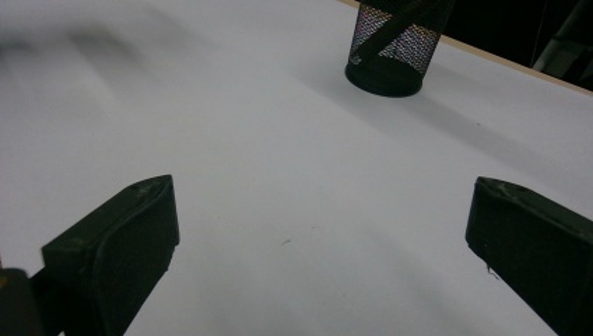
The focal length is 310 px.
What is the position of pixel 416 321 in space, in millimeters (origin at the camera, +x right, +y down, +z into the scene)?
(58, 74, 146)

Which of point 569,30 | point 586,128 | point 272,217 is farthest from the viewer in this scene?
point 569,30

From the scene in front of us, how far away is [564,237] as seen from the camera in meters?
0.064

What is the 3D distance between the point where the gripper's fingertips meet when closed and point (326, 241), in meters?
0.072

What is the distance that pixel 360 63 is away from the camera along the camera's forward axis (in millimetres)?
301

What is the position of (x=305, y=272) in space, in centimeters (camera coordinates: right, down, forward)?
(0.5, 5.5, 16.0)

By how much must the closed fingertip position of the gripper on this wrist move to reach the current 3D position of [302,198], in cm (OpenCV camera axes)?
(-0.4, 1.3, 8.5)

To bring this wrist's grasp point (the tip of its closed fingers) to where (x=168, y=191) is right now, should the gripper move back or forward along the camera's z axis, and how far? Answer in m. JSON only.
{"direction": "back", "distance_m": 0.031}

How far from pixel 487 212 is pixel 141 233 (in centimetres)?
8.9

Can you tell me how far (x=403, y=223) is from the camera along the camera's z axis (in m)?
0.189

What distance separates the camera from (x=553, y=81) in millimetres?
359

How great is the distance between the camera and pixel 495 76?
1.172ft

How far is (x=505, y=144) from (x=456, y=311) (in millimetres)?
172

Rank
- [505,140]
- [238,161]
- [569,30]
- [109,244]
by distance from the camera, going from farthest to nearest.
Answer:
1. [569,30]
2. [505,140]
3. [238,161]
4. [109,244]

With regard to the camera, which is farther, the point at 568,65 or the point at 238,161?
the point at 568,65

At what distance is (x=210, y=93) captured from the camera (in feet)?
0.914

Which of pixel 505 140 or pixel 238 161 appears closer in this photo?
pixel 238 161

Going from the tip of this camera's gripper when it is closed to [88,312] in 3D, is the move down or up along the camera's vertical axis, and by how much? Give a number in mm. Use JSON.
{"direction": "down", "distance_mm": 20}

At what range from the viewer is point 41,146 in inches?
8.33

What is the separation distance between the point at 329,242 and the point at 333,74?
209 mm

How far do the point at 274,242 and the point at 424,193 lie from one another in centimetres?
11.0

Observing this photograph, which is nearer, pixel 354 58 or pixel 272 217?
pixel 272 217

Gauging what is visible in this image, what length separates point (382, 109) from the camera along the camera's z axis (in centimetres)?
28.3

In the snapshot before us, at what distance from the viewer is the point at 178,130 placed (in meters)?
0.236

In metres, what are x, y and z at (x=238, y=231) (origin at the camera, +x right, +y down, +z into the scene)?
(-0.033, 0.037, 0.174)

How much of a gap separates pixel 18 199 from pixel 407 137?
0.271m

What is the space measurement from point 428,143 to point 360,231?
115mm
